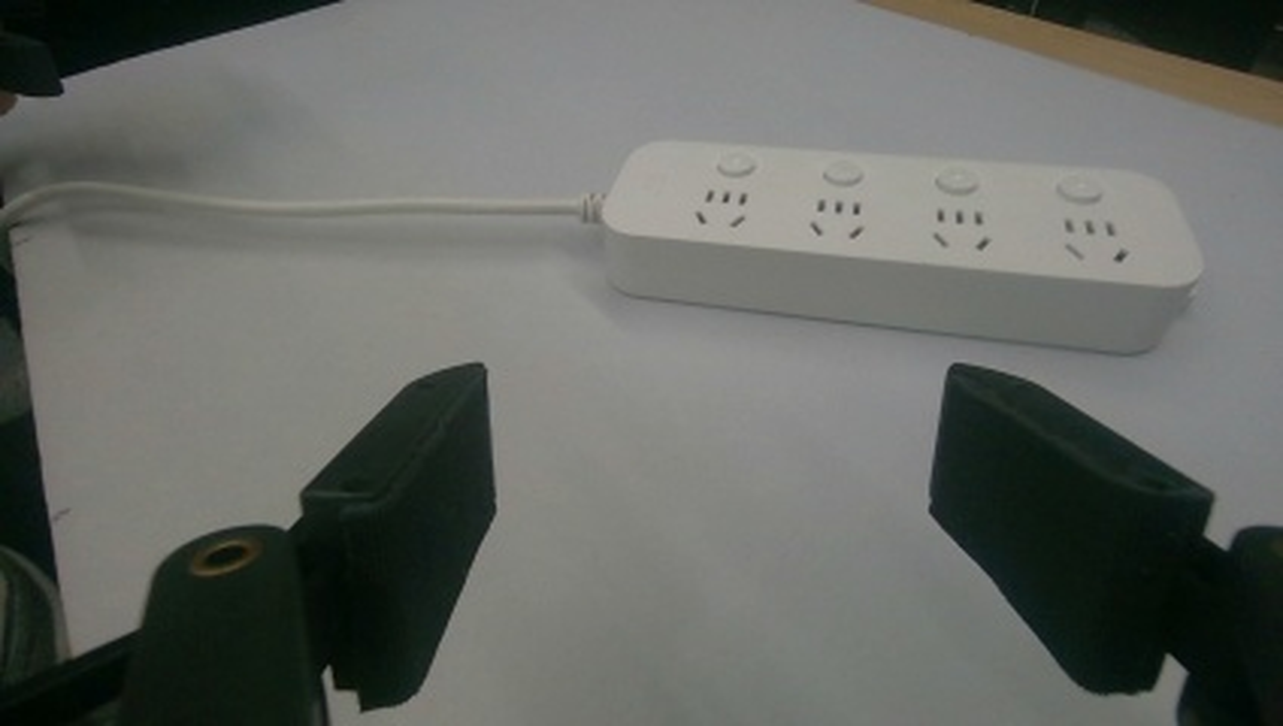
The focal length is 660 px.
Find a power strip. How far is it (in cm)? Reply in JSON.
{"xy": [900, 246], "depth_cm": 22.3}
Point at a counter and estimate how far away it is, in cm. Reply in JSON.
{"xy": [307, 337], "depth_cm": 25.9}
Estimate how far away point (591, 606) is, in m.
0.178
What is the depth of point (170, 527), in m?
0.203
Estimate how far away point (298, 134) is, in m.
0.377
